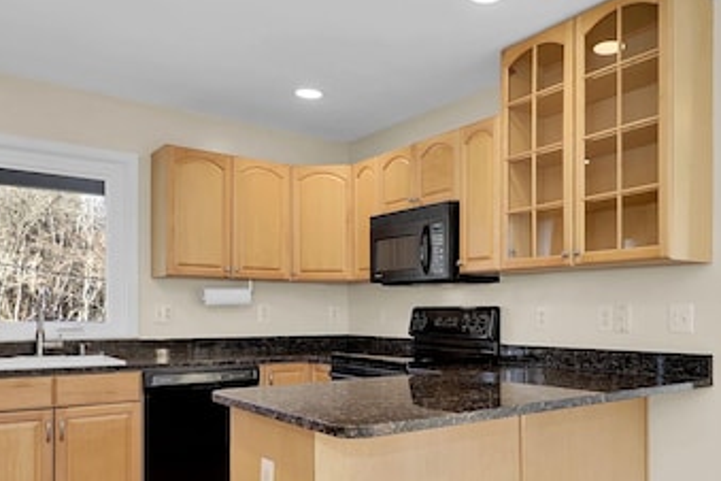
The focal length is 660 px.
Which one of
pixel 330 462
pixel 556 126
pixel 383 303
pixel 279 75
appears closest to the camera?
pixel 330 462

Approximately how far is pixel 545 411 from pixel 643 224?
1034 millimetres

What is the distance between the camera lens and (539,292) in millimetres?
3247

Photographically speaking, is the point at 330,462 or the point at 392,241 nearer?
the point at 330,462

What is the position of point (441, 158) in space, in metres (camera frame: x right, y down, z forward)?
(0.46, -0.44, 3.61)

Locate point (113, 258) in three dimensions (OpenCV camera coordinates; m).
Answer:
(-1.43, 0.13, 4.17)

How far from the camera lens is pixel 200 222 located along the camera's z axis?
4.10 metres

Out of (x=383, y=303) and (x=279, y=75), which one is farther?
(x=383, y=303)

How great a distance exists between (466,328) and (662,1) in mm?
1930

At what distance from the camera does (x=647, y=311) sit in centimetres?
264

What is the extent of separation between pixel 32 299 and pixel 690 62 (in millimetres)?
3561

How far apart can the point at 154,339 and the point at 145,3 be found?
6.63ft

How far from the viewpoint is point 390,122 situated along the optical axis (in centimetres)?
449

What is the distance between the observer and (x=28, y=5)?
10.0ft

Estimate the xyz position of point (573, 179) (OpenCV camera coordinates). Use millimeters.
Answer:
(904, -255, 2704)

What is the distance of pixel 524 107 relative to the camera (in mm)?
3078

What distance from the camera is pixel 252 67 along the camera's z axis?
3.62 meters

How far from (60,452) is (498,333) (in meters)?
2.25

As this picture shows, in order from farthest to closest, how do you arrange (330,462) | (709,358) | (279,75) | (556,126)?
(279,75), (556,126), (709,358), (330,462)

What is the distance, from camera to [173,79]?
12.6 feet

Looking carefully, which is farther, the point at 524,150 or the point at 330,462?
the point at 524,150

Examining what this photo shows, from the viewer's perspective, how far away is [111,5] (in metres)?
3.00

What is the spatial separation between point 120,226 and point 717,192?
3299 millimetres
